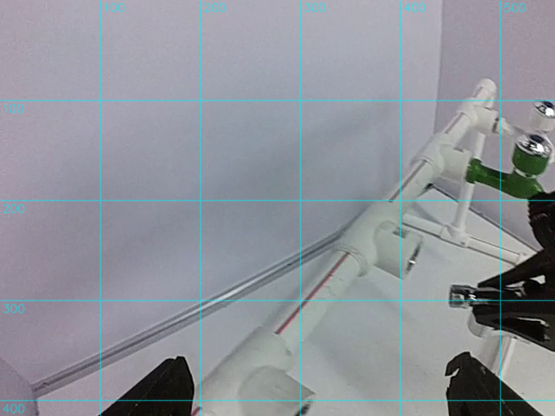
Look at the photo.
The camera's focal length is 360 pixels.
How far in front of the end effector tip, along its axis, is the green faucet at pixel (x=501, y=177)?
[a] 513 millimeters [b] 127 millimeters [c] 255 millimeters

c

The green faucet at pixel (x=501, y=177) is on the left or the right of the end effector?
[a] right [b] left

a

